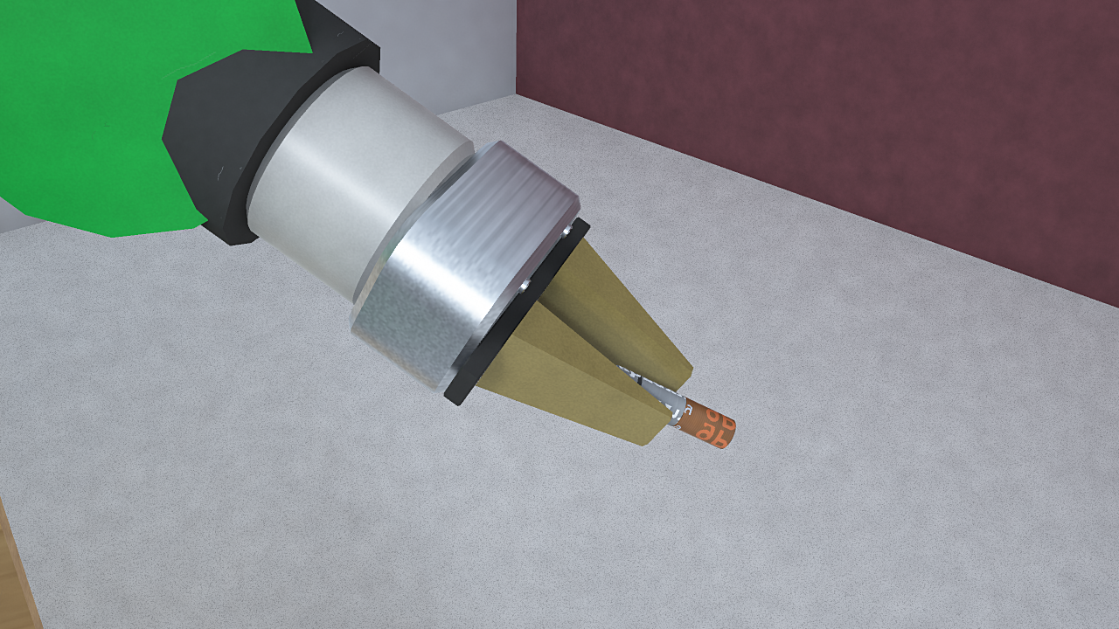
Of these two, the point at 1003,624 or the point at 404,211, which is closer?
the point at 404,211

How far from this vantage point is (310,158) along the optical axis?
28.4cm

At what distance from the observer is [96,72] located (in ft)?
0.880

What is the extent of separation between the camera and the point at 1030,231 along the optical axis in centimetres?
218.8

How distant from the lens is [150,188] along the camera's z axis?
0.945 ft

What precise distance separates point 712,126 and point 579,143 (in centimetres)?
39.2

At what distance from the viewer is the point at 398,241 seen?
0.277 m

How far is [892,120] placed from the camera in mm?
2331

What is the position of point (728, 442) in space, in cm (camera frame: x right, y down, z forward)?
(5.4, 4.1, 31.8)

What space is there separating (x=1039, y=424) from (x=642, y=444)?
1.647m

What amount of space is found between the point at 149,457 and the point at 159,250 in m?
0.758

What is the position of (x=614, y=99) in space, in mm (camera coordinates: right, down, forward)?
(162, -638, 2936)

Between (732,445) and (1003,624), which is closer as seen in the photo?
(1003,624)

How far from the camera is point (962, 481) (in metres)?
1.592

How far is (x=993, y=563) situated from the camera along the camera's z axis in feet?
4.703

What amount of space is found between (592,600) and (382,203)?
1.148 m

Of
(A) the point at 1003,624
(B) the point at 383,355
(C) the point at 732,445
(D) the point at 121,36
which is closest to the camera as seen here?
(D) the point at 121,36

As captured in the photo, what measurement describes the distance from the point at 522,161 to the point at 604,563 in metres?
1.165

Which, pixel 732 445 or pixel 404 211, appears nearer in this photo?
pixel 404 211

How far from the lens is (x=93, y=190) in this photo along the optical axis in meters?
0.283

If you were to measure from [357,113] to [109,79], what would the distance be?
66 millimetres

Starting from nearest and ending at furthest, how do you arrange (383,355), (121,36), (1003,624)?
(121,36), (383,355), (1003,624)

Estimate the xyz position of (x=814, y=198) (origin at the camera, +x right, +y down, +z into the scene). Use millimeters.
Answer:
(658, -299, 2559)
